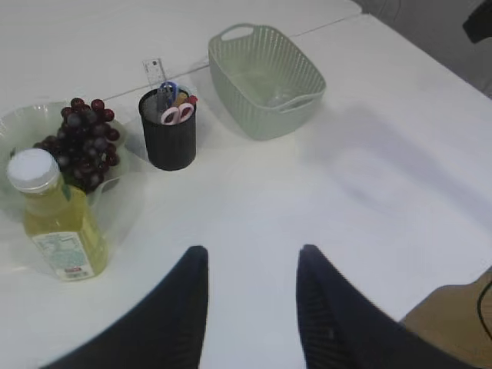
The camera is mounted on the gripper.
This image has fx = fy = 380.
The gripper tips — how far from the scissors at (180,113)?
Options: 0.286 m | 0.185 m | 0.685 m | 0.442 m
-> 0.442 m
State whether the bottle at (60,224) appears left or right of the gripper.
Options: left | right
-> left
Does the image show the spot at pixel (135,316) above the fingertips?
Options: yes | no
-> no
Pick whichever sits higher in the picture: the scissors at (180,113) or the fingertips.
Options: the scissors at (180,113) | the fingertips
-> the scissors at (180,113)
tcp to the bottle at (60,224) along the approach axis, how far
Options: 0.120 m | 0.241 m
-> 0.241 m
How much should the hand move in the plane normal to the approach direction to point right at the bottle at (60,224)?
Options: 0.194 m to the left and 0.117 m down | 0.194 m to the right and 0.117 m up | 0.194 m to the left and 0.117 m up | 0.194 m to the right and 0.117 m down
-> 0.194 m to the left and 0.117 m down
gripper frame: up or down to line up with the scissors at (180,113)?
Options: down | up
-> down
